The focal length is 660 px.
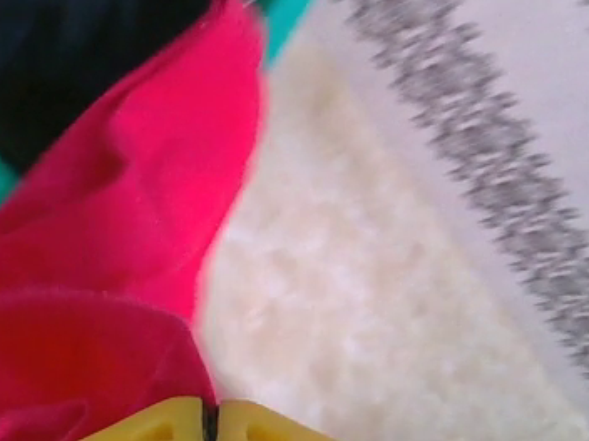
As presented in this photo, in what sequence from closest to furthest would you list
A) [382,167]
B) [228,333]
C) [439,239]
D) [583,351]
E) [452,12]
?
[228,333], [452,12], [382,167], [439,239], [583,351]

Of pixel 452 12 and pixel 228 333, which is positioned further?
pixel 452 12

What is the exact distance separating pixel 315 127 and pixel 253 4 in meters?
0.181

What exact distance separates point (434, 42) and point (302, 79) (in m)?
0.089

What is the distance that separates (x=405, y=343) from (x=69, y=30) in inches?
14.94

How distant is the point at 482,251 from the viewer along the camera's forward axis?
0.596 m

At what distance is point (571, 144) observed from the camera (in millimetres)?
470

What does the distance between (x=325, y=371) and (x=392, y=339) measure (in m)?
0.082

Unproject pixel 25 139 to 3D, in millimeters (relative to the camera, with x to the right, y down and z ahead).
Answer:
(-94, -28, 219)

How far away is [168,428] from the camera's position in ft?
0.270

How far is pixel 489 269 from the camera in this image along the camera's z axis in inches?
24.16

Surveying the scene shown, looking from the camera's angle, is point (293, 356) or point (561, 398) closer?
point (293, 356)

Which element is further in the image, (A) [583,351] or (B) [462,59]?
(A) [583,351]

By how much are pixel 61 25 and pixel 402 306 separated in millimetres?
371

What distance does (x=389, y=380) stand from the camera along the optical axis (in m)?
0.503

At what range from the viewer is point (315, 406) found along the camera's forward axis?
438 millimetres

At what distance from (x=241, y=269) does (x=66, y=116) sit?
0.184m

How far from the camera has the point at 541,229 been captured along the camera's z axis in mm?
550

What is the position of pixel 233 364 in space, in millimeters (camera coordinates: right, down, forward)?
(-36, 84, 386)

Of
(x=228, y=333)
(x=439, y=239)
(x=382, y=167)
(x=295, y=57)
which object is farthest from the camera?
(x=439, y=239)

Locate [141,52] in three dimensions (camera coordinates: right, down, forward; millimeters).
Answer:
(-58, -64, 244)

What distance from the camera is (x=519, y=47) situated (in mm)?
423

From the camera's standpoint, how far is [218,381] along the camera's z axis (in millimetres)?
376
